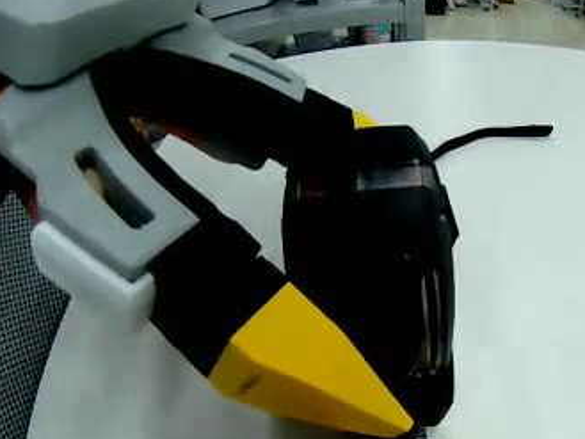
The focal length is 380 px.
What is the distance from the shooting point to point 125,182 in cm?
7.8

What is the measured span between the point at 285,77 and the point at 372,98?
0.190 m

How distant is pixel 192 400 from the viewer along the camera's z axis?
14.7cm

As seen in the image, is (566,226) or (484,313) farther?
(566,226)

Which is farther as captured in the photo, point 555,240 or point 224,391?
point 555,240

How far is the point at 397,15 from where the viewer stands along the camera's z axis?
79.4 centimetres

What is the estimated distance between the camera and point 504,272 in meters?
0.151

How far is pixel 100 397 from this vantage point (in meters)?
0.160

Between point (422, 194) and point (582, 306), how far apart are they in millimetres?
110

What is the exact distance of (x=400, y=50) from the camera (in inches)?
15.82

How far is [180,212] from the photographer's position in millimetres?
81

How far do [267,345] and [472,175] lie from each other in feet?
0.601

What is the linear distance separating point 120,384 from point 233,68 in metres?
0.151

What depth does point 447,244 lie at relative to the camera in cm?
8.6

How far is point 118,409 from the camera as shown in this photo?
15.2cm

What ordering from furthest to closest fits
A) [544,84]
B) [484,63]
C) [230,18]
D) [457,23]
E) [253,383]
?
1. [457,23]
2. [230,18]
3. [484,63]
4. [544,84]
5. [253,383]

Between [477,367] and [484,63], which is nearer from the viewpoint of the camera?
[477,367]

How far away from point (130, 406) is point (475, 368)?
6.14 inches

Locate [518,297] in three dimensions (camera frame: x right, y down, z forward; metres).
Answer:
(0.097, 0.033, 0.139)

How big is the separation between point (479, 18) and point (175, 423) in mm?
3946

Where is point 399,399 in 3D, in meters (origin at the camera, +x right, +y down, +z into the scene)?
(0.028, 0.051, 0.094)

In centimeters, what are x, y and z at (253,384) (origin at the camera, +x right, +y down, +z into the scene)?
(-1.0, 3.4, 7.4)

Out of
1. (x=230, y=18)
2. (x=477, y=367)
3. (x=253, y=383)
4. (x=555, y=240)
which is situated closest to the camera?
(x=253, y=383)
